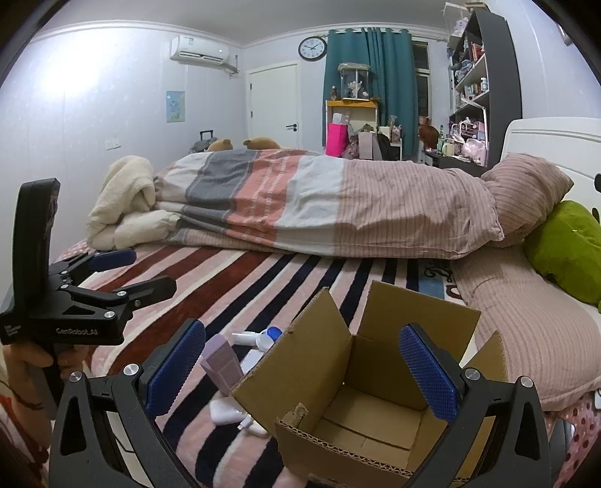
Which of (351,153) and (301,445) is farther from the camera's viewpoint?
(351,153)

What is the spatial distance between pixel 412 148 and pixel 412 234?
8.038 ft

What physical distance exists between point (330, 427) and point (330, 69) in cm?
325.2

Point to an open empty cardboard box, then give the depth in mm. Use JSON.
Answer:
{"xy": [376, 405], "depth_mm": 257}

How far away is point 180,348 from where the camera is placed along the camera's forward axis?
84 millimetres

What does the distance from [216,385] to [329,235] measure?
427 millimetres

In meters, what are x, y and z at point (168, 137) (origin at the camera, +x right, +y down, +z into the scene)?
(-1.478, -1.337, 2.054)

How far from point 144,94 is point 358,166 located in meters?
2.470

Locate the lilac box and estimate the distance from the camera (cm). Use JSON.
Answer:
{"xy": [222, 364], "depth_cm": 24.7}

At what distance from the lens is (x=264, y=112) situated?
2948mm

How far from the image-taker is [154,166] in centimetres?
201.4

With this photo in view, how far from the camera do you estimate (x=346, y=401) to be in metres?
0.269

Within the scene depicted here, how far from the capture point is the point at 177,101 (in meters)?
1.967

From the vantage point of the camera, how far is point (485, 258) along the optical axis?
448 millimetres

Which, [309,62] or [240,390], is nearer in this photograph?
[240,390]

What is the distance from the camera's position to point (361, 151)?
7.757ft

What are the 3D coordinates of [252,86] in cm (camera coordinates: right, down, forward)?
(-72.3, -259.9, 278.6)

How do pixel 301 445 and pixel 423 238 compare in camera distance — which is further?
pixel 423 238

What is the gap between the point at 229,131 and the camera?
9.361 feet
